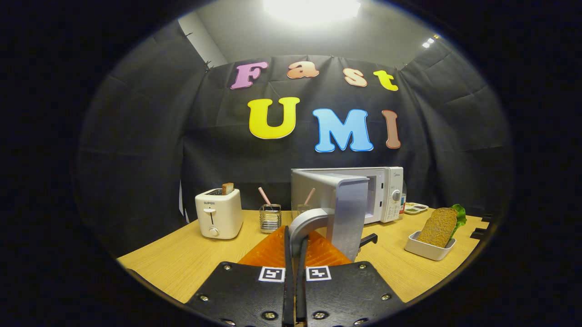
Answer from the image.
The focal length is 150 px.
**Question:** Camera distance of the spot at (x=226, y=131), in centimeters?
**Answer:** 78.3 centimetres

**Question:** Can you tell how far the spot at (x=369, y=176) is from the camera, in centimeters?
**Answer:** 45.2 centimetres

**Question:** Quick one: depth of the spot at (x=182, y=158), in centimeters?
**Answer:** 75.0 centimetres

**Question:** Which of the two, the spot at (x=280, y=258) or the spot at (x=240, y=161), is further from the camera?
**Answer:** the spot at (x=240, y=161)

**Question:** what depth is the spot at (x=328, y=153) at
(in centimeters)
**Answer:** 78.1 centimetres

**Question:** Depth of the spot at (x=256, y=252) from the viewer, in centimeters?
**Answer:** 8.7 centimetres

